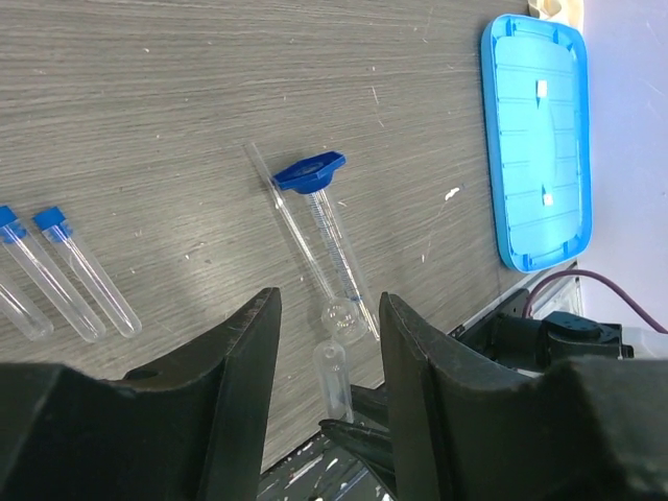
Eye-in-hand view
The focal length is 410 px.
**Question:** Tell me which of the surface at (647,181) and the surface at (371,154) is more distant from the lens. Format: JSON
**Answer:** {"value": "surface at (647,181)"}

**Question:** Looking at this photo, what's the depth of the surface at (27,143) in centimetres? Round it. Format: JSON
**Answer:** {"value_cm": 21}

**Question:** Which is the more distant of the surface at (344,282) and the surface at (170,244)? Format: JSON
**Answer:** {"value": "surface at (344,282)"}

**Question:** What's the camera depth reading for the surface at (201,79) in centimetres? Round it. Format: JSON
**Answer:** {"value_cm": 27}

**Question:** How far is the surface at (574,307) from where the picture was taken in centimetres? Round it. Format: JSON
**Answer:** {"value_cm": 72}

